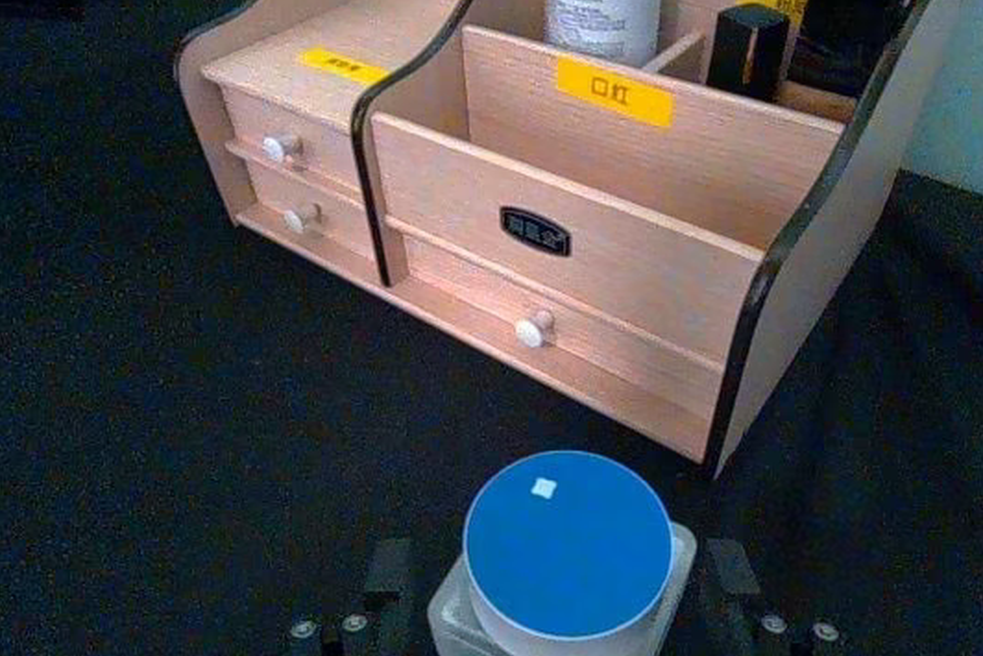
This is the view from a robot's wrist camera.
Between the yellow label at x=584, y=82 and the blue lid at x=568, y=534, the lens is nearest to the blue lid.
Measured across, the blue lid at x=568, y=534 comes to 5.2 cm.
The distance separating the blue lid at x=568, y=534 and the yellow label at x=584, y=82 is roughly 17.4 cm.
